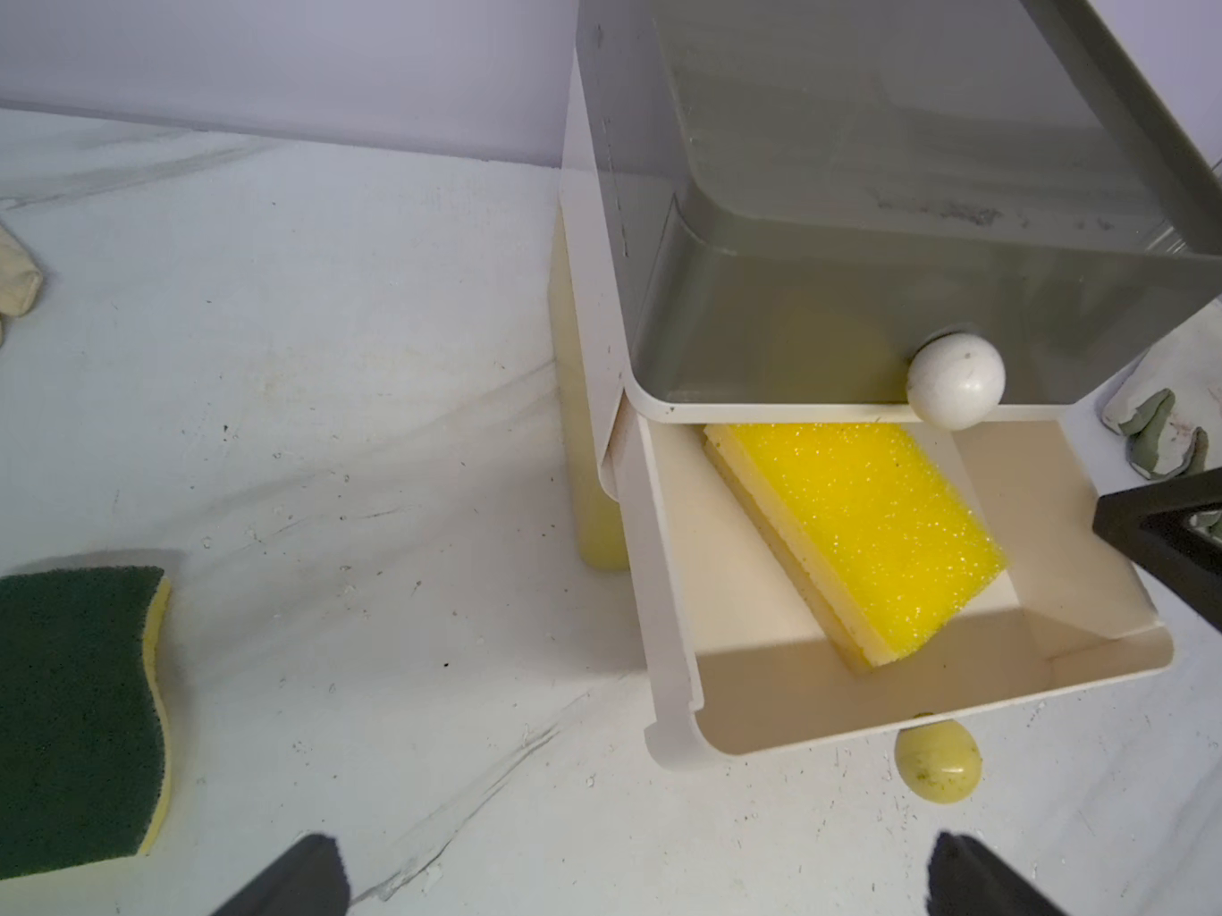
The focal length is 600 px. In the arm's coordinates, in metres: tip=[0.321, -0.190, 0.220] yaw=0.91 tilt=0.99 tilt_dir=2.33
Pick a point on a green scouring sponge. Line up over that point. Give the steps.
Green scouring sponge: at (51, 724)
Where the gripper would land: (540, 879)
Gap right in the picture ≈ -0.195 m
Gap up in the picture ≈ 0.049 m
Picture right, in the arm's axes = (cos(yaw), sin(yaw)) = (cos(0.91), sin(0.91)) = (0.614, 0.790)
Picture up, in the arm's axes = (-sin(yaw), cos(yaw)) = (-0.790, 0.614)
Move = gap right · picture right + gap up · picture up = -0.195 · (0.614, 0.790) + 0.049 · (-0.790, 0.614) = (-0.158, -0.124) m
Target = tip + move = (0.321, -0.190) + (-0.158, -0.124) = (0.163, -0.314) m
Distance to move = √((-0.158)² + (-0.124)²) = 0.201 m
Lined up to begin with (within 0.02 m)? 0.201 ≥ 0.02, so no
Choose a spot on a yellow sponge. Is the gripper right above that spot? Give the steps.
Yellow sponge: at (857, 530)
Where the gripper would land: (540, 879)
Gap right in the picture ≈ 0.102 m
Gap up in the picture ≈ 0.110 m
Picture right, in the arm's axes = (cos(yaw), sin(yaw)) = (cos(0.91), sin(0.91)) = (0.614, 0.790)
Picture up, in the arm's axes = (-sin(yaw), cos(yaw)) = (-0.790, 0.614)
Move = gap right · picture right + gap up · picture up = 0.102 · (0.614, 0.790) + 0.110 · (-0.790, 0.614) = (-0.024, 0.148) m
Target = tip + move = (0.321, -0.190) + (-0.024, 0.148) = (0.297, -0.042) m
Distance to move = √((-0.024)² + 0.148²) = 0.150 m
Lined up (within 0.02 m)? 0.150 ≥ 0.02, so no
